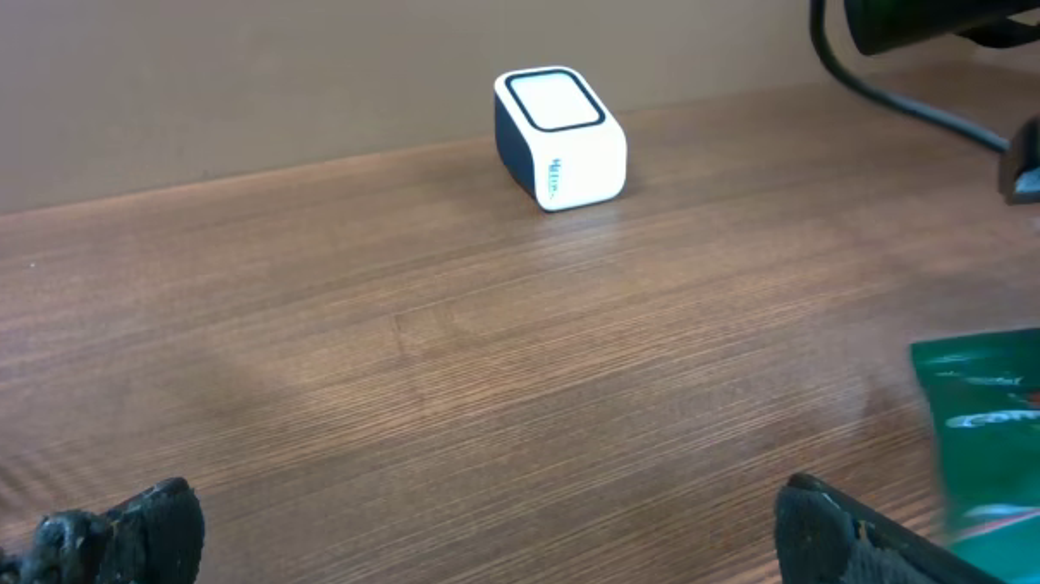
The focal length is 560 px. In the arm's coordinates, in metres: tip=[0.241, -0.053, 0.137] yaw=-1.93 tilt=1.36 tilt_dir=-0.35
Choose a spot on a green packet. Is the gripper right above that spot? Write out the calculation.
Green packet: pixel (977, 370)
Going straight down, the gripper lands: below the image
Offset right in the image: about 0.283 m
Offset up in the image: about 0.182 m
Image right, in the arm's axes = (cos(yaw), sin(yaw)) = (cos(-1.93), sin(-1.93)) = (-0.352, -0.936)
Image up, in the arm's axes = (-sin(yaw), cos(yaw)) = (0.936, -0.352)
Move = offset right * image right + offset up * image up = 0.283 * (-0.352, -0.936) + 0.182 * (0.936, -0.352) = (0.071, -0.329) m
Target = tip + move = (0.241, -0.053) + (0.071, -0.329) = (0.312, -0.382) m
Distance to move = sqrt(0.071^2 + (-0.329)^2) = 0.337 m
Lined up (within 0.02 m)? 0.337 >= 0.02, so no
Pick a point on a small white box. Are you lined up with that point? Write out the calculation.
Small white box: pixel (556, 127)
Going straight down, the gripper lands: below the image
Offset right in the image: about 0.050 m
Offset up in the image: about 0.408 m
Image right, in the arm's axes = (cos(yaw), sin(yaw)) = (cos(-1.93), sin(-1.93)) = (-0.352, -0.936)
Image up, in the arm's axes = (-sin(yaw), cos(yaw)) = (0.936, -0.352)
Move = offset right * image right + offset up * image up = 0.050 * (-0.352, -0.936) + 0.408 * (0.936, -0.352) = (0.364, -0.190) m
Target = tip + move = (0.241, -0.053) + (0.364, -0.190) = (0.605, -0.243) m
Distance to move = sqrt(0.364^2 + (-0.190)^2) = 0.411 m
Lined up (within 0.02 m)? 0.411 >= 0.02, so no
